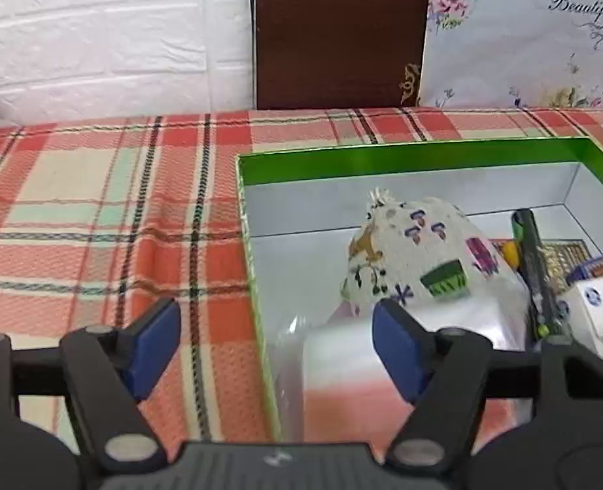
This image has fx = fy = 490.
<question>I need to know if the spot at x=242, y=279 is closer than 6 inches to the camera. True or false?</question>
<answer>false</answer>
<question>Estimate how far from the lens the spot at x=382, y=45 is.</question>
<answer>~18 inches</answer>
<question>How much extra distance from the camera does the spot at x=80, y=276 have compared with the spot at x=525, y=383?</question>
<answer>~8 inches</answer>
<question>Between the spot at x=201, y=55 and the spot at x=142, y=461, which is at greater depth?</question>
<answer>the spot at x=201, y=55</answer>
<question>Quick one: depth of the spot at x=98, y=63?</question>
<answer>~17 inches</answer>
